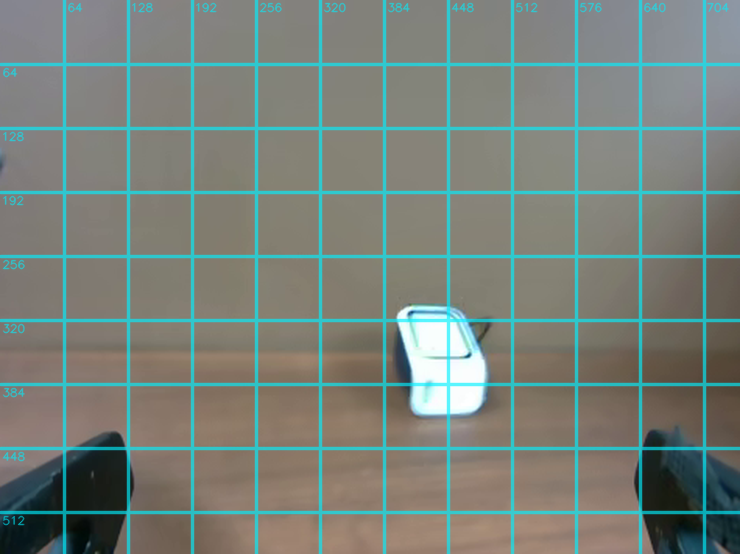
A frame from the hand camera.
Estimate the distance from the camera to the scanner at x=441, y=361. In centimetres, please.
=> 57.9 centimeters
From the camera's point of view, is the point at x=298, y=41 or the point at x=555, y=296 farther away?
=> the point at x=555, y=296
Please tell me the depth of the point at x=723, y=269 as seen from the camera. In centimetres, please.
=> 80.2 centimeters
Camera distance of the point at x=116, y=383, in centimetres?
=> 57.2 centimeters
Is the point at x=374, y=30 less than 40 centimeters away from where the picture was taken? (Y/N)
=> N
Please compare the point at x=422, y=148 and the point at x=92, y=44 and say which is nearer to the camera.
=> the point at x=92, y=44
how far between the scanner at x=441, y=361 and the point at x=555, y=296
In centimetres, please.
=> 27.3 centimeters
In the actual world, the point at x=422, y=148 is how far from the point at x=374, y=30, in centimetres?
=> 14.6 centimeters
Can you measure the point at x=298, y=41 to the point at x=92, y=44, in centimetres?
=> 21.0 centimeters
